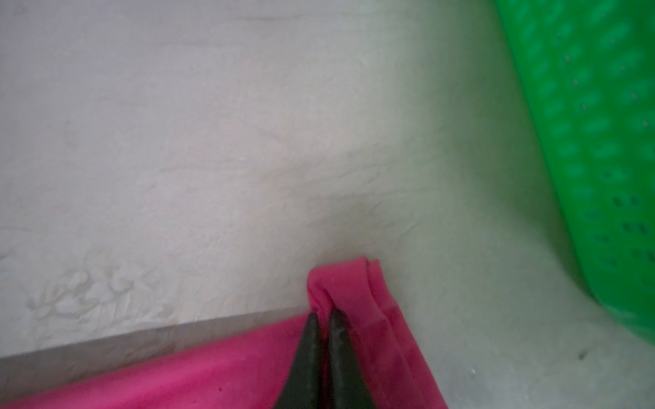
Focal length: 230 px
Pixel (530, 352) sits 9.2 centimetres from the camera.
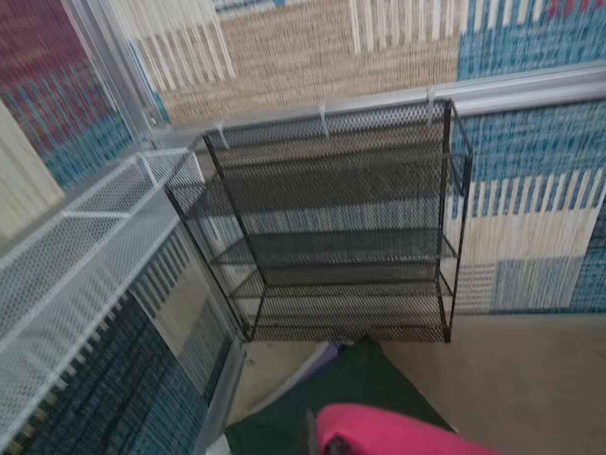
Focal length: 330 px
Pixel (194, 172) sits 45.1 centimetres from the camera.
